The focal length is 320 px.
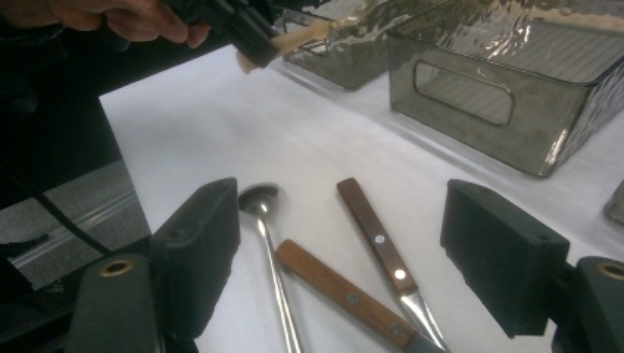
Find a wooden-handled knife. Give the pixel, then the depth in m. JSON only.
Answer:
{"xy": [376, 236], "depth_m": 0.207}

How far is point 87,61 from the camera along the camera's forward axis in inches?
42.56

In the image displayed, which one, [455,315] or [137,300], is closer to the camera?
[137,300]

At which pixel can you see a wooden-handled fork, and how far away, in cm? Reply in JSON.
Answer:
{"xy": [331, 283], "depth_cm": 18.8}

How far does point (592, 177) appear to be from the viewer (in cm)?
22.2

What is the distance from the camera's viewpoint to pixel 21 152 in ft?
3.828

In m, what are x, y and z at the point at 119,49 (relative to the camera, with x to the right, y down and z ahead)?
(-0.172, -0.114, 0.284)

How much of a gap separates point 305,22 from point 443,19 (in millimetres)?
142

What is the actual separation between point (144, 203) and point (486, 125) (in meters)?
0.288

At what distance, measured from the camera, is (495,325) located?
167 mm

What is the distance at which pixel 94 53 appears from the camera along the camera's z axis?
1077 millimetres

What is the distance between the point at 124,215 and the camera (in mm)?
1211

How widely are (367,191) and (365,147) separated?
5.3cm

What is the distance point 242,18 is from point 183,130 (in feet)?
0.535

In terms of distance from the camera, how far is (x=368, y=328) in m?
0.177

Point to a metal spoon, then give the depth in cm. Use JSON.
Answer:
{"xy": [258, 202], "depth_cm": 25.0}

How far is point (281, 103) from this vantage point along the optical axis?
0.365 metres

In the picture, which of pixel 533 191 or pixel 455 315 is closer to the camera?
pixel 455 315

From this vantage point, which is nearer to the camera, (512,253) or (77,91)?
(512,253)

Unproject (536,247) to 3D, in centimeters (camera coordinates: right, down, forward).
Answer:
(4.7, 1.5, 6.6)
